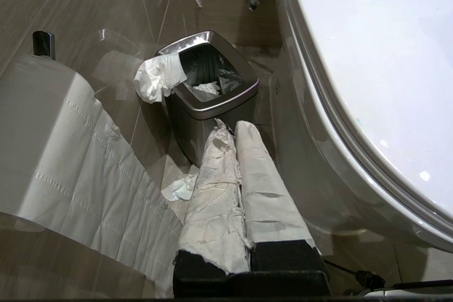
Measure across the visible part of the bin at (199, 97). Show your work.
Real size ~ 22.0 cm
Edges: (167, 114), (253, 70)
Apparent size = sqrt((253 - 167)**2 + (114 - 70)**2) = 97 px
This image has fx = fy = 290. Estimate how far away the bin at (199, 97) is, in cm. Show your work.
Distance = focal length * real size / apparent size = 290 * 22.0 / 97 = 65.8 cm
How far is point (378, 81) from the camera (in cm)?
37.7
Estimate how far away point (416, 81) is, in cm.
37.5
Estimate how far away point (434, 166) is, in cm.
31.9
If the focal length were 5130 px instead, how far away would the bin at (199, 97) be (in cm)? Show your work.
Distance = focal length * real size / apparent size = 5130 * 22.0 / 97 = 1163.5 cm
